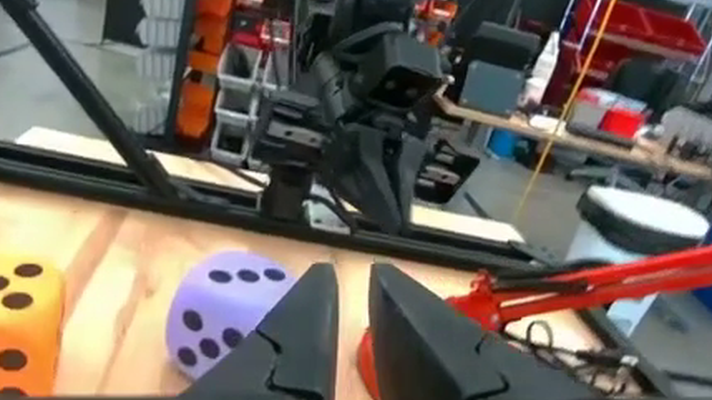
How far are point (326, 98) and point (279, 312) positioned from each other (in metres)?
0.348

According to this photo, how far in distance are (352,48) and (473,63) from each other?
1.832 m

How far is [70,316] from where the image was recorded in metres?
0.411

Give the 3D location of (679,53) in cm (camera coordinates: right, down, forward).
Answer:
(249.1, -113.6, 443.7)

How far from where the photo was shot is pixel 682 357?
8.121 ft

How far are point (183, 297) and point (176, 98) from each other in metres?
2.282

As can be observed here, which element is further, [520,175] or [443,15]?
[520,175]

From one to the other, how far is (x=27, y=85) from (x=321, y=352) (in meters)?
3.513

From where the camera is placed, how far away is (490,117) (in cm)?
220.9

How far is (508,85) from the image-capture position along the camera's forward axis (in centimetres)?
221.1

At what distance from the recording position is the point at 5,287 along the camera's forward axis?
303mm

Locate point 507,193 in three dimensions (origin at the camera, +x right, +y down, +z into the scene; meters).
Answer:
(0.963, -0.044, 3.618)

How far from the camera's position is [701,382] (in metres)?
2.322

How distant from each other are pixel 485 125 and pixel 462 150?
206.0 cm

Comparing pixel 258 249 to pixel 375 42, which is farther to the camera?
pixel 258 249

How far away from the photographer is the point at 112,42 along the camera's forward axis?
145.50 inches

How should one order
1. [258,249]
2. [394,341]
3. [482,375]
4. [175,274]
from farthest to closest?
[258,249] > [175,274] > [394,341] > [482,375]

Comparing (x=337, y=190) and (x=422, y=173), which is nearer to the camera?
(x=337, y=190)

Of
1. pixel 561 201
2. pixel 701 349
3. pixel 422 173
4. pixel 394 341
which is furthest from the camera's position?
pixel 561 201

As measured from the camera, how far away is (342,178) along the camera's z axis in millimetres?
392

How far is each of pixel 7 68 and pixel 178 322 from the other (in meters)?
3.532

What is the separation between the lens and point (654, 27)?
4460mm

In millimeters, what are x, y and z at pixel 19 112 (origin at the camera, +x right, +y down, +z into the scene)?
(-1723, -450, 2571)
